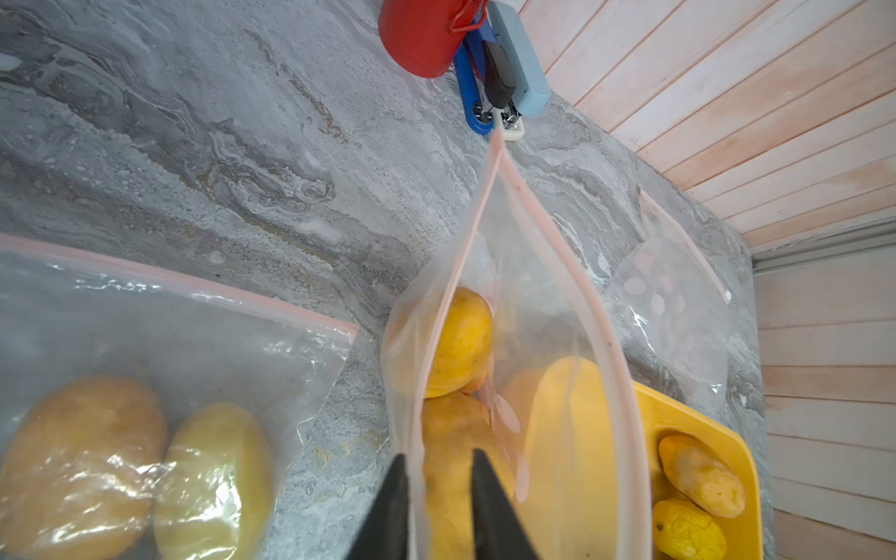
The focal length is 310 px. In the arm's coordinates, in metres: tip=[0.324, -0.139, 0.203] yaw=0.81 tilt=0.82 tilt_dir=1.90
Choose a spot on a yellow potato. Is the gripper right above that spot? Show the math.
Yellow potato: pixel (216, 488)
Going straight down, the gripper lands at: (340, 405)
Offset right in the picture ~ -0.072 m
Offset up in the picture ~ -0.031 m
Picture right, in the arm's axes = (cos(yaw), sin(yaw)) = (cos(0.81), sin(0.81)) = (0.689, 0.724)
Picture up, in the arm's axes = (-sin(yaw), cos(yaw)) = (-0.724, 0.689)
Move = offset right * picture right + offset up * picture up = -0.072 * (0.689, 0.724) + (-0.031) * (-0.724, 0.689) = (-0.027, -0.073) m
New position = tip + move = (0.324, -0.139) + (-0.027, -0.073) = (0.297, -0.212) m
Length of the move = sqrt((-0.027)**2 + (-0.073)**2) = 0.078 m
Lined up (within 0.02 m)? 0.078 >= 0.02, so no
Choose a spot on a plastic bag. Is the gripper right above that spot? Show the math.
Plastic bag: pixel (135, 346)
Going straight down, the gripper lands at: (340, 405)
Offset right in the picture ~ -0.136 m
Offset up in the picture ~ 0.042 m
Picture right, in the arm's axes = (cos(yaw), sin(yaw)) = (cos(0.81), sin(0.81)) = (0.689, 0.724)
Picture up, in the arm's axes = (-sin(yaw), cos(yaw)) = (-0.724, 0.689)
Move = offset right * picture right + offset up * picture up = -0.136 * (0.689, 0.724) + 0.042 * (-0.724, 0.689) = (-0.124, -0.070) m
New position = tip + move = (0.324, -0.139) + (-0.124, -0.070) = (0.200, -0.209) m
Length of the move = sqrt((-0.124)**2 + (-0.070)**2) = 0.142 m
Lined up (within 0.02 m)? 0.142 >= 0.02, so no
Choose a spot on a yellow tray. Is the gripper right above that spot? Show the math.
Yellow tray: pixel (667, 416)
Going straight down, the gripper lands at: (340, 405)
Offset right in the picture ~ 0.357 m
Offset up in the picture ~ -0.026 m
Picture right, in the arm's axes = (cos(yaw), sin(yaw)) = (cos(0.81), sin(0.81)) = (0.689, 0.724)
Picture up, in the arm's axes = (-sin(yaw), cos(yaw)) = (-0.724, 0.689)
Move = offset right * picture right + offset up * picture up = 0.357 * (0.689, 0.724) + (-0.026) * (-0.724, 0.689) = (0.265, 0.241) m
New position = tip + move = (0.324, -0.139) + (0.265, 0.241) = (0.589, 0.102) m
Length of the move = sqrt(0.265**2 + 0.241**2) = 0.358 m
Lined up (within 0.02 m)? 0.358 >= 0.02, so no
